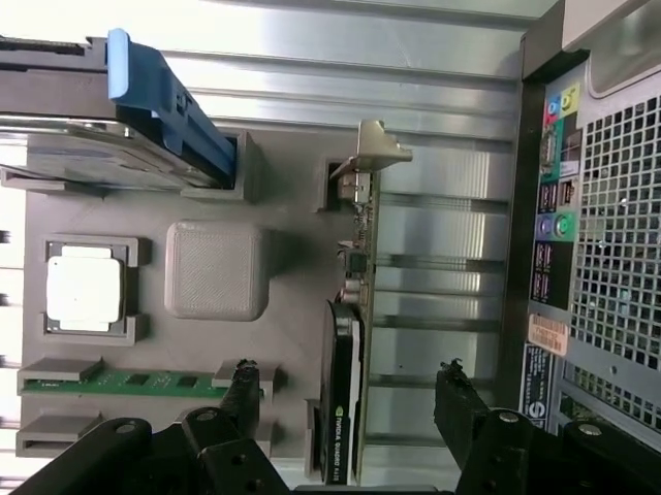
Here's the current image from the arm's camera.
sensor-to-gpu distance: 184 mm
green memory stick position in the image: 125,382
depth reading for pixel 620,440: 88 mm
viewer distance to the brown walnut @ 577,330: no brown walnut in view
